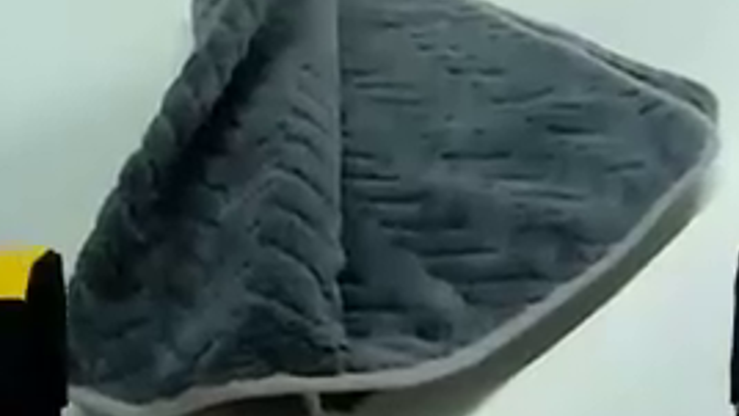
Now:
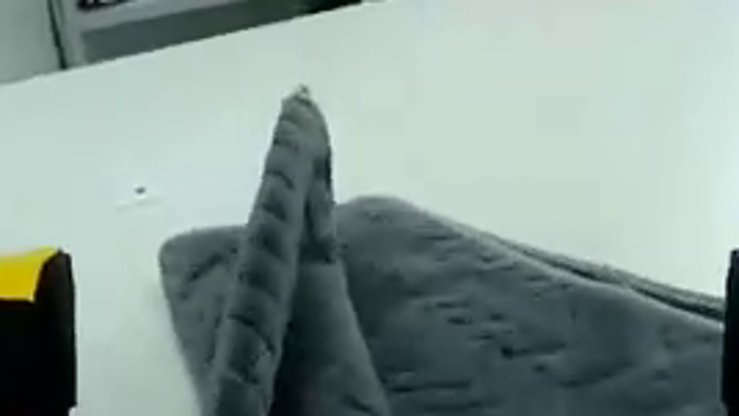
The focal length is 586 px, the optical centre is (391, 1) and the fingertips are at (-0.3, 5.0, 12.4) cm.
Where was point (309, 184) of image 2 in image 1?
out of view
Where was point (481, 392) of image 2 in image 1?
[421, 94]
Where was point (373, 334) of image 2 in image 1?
[348, 47]
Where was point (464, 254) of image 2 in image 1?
[444, 5]
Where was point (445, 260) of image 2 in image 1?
[426, 6]
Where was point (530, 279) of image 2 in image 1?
[492, 27]
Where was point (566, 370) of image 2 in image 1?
[497, 90]
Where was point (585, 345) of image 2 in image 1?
[519, 75]
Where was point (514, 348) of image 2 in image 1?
[459, 68]
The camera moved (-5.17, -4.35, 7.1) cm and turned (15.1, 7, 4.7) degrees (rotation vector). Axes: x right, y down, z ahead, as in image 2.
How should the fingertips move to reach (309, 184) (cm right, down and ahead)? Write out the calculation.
Match in image 1: out of view, so can't triangulate
Depth by eye ≈ 26.0 cm
Right of the camera ≈ -3.8 cm
Down from the camera ≈ 8.5 cm
From the fingertips = (right, down, depth) - fingertips = (-3.8, 8.5, 26.0) - (-0.3, 5.0, 12.4) = (-3.5, 3.5, 13.6) cm
Would closing now pinch that exact spot? no
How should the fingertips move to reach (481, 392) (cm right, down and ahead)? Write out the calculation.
Match in image 1: (421, 94)
Lens distortion: too large to triangulate
Depth by eye ≈ 21.1 cm
Right of the camera ≈ 3.9 cm
Down from the camera ≈ 17.0 cm
From the fingertips = (right, down, depth) - fingertips = (3.9, 17.0, 21.1) - (-0.3, 5.0, 12.4) = (4.2, 12.0, 8.7) cm
Would closing now pinch that exact spot? no
